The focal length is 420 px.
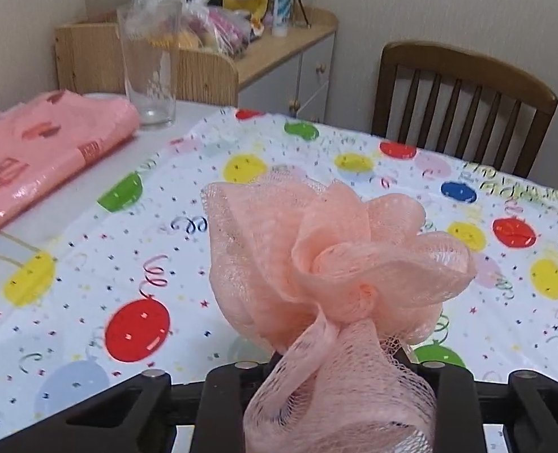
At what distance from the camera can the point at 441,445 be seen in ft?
0.206

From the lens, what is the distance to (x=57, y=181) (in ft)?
1.215

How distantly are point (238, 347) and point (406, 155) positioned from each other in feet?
1.010

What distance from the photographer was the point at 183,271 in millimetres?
295

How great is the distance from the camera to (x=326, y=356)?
108mm

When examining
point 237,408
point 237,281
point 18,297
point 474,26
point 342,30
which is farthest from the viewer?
point 342,30

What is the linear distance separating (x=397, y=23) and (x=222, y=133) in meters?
0.722

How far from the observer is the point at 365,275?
0.365 feet

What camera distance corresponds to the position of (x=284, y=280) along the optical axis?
11.8 centimetres

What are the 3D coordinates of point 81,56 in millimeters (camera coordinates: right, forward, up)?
(-318, 580, 266)

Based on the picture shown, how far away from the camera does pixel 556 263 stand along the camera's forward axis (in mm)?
316

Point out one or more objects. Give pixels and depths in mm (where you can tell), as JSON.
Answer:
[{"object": "clear drinking glass", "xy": [148, 65]}, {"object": "wooden chair", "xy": [467, 67], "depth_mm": 908}, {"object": "peach mesh bath pouf", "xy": [337, 257]}, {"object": "cluttered low cabinet", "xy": [286, 48], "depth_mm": 739}, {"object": "folded pink cloth", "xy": [4, 183], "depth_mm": 356}, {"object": "balloon-print tablecloth", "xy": [59, 319], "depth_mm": 251}]

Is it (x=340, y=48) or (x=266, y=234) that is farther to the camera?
(x=340, y=48)

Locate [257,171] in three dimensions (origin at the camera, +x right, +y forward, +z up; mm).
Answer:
(-21, 407, 53)

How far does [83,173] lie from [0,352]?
0.216 m

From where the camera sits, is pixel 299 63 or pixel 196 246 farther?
pixel 299 63

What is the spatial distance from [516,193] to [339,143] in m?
0.206

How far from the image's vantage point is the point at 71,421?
7.4 cm
